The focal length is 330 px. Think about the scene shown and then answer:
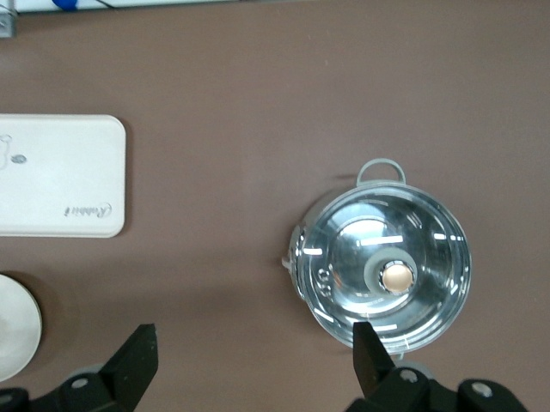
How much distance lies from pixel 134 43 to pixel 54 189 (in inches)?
11.90

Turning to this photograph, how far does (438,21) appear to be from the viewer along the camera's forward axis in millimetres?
589

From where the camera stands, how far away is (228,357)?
1.981ft

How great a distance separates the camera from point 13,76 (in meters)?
0.602

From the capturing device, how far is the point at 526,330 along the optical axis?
1.949ft

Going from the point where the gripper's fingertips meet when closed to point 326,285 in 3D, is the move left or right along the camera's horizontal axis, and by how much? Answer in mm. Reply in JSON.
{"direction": "right", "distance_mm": 79}

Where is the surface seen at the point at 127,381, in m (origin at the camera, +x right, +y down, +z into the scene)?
(-0.054, 0.063, 0.119)

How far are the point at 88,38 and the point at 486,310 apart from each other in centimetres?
87.6

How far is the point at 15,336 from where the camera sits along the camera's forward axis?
1.945 feet

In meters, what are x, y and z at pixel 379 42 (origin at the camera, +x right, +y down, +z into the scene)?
(0.183, -0.296, 0.591)

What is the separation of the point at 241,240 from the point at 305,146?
0.204m

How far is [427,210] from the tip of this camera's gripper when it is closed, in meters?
0.394

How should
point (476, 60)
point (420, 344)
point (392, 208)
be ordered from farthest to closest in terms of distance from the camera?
point (476, 60), point (392, 208), point (420, 344)

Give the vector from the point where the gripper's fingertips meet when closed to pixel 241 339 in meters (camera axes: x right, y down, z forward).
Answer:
(-0.053, 0.181, 0.439)

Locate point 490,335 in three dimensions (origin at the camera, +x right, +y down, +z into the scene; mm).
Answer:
(385, 232, 595)

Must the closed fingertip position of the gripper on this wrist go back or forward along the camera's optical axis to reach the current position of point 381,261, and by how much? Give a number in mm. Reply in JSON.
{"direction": "forward", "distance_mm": 261}

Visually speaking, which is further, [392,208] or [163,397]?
[163,397]

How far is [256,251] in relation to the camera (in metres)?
0.600

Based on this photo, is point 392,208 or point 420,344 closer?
point 420,344

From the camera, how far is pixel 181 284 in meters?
0.603

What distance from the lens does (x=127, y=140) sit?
60.1 centimetres

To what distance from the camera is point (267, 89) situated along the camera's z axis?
23.45 inches

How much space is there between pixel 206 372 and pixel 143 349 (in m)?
0.535

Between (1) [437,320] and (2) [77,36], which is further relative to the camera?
(2) [77,36]

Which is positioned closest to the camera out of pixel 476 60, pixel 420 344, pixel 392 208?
pixel 420 344

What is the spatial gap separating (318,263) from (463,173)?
0.321m

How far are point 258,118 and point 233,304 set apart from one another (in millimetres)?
340
